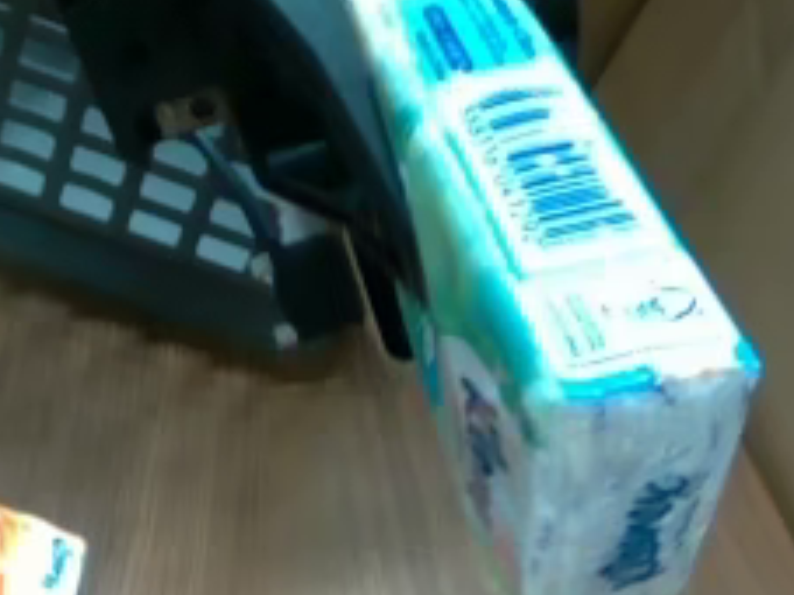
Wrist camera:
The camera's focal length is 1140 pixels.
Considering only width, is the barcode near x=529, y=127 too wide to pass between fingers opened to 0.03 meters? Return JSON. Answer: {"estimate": false}
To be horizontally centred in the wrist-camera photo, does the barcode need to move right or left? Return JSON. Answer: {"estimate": "left"}
